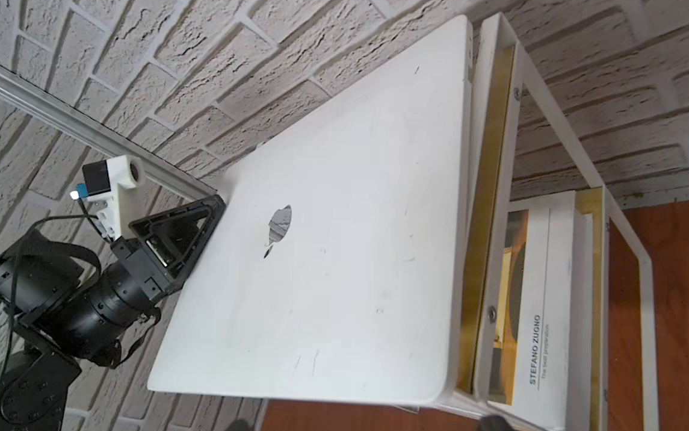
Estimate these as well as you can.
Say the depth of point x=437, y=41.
It's roughly 0.252m from the lens.

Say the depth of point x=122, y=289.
It's roughly 0.389m from the lens.

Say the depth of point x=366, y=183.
It's roughly 0.241m from the lens.

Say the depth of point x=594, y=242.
It's roughly 0.330m from the lens.

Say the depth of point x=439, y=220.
It's roughly 0.184m from the lens.

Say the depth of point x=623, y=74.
It's roughly 0.356m from the lens.

